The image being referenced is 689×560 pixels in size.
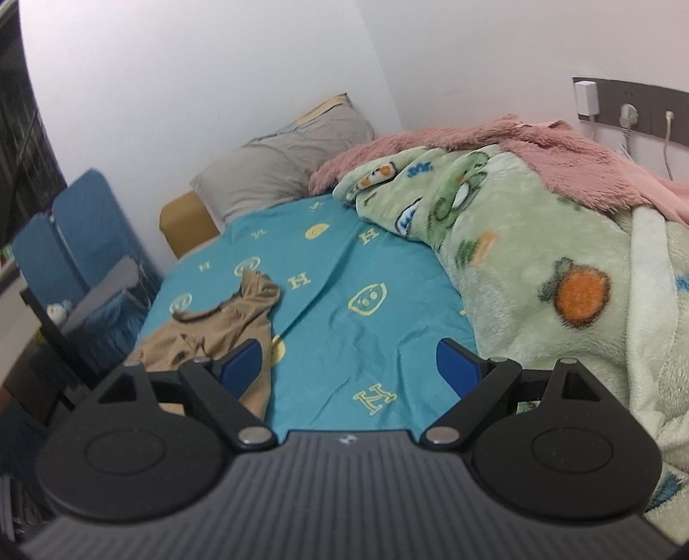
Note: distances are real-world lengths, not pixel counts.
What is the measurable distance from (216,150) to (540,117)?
45.12 inches

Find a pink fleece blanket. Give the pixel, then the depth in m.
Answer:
(538, 142), 0.392 m

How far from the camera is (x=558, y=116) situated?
0.496 meters

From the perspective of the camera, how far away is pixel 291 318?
20.95 inches

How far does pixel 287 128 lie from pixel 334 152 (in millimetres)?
221

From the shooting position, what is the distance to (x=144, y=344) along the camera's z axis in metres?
0.549

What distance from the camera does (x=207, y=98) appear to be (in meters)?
1.064

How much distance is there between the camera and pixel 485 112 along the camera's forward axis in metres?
0.731

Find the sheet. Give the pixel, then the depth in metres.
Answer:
(358, 310), 0.519 metres

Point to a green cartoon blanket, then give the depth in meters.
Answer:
(538,259), 0.240 meters

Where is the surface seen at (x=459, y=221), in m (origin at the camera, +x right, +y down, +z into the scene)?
(0.142, -0.061, 0.397)

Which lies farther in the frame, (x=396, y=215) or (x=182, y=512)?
(x=396, y=215)

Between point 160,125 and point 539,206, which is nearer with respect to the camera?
point 539,206

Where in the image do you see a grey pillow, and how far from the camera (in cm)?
(280, 168), 104.8 cm

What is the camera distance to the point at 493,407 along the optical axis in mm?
65

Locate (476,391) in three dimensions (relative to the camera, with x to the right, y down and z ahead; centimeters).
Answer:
(3.2, 3.1, 7.2)

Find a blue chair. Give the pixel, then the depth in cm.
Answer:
(86, 233), 109.4 cm

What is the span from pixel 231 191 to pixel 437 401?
96.7 centimetres

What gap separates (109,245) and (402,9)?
1.508m

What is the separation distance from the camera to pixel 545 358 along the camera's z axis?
8.07 inches

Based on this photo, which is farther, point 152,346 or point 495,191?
point 152,346

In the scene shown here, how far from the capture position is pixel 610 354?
6.22 inches
